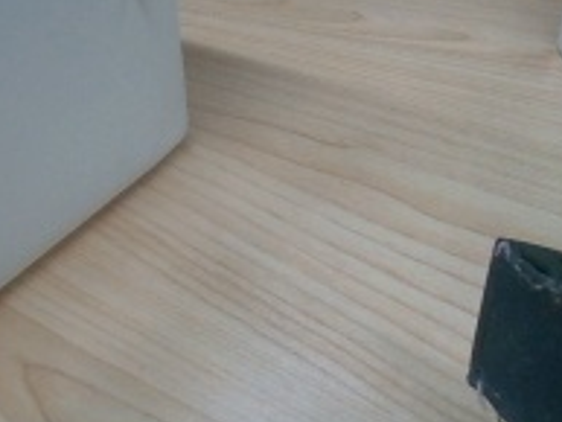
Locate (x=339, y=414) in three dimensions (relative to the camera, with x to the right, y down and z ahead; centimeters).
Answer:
(1.3, 4.6, 14.5)

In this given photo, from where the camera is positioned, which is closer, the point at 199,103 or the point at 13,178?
the point at 13,178

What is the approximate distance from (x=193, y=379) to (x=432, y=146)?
11.9 centimetres

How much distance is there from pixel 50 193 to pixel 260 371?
0.08 meters

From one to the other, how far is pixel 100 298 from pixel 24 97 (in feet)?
0.19

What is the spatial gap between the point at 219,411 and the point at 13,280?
0.08 metres

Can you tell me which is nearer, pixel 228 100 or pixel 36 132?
pixel 36 132

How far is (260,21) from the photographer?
12.14 inches

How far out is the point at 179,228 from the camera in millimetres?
194

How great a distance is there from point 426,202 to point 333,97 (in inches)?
2.71

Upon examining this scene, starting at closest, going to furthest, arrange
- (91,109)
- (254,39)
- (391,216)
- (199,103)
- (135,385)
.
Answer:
(135,385)
(91,109)
(391,216)
(199,103)
(254,39)

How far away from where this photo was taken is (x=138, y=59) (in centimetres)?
18.3

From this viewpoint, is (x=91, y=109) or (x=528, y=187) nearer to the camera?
(x=91, y=109)

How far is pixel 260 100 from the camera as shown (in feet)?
0.83

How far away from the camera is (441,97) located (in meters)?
0.25

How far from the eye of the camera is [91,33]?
0.16 metres

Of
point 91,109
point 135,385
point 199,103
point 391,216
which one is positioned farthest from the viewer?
point 199,103

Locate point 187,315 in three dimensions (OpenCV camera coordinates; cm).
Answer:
(-2.5, 2.8, 16.7)

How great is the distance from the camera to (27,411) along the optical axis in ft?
0.47

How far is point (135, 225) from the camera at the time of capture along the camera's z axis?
196mm

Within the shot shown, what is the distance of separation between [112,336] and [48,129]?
58 mm

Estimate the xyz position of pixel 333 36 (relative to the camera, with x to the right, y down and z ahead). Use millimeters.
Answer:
(21, -77, 292)

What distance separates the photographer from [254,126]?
0.24m
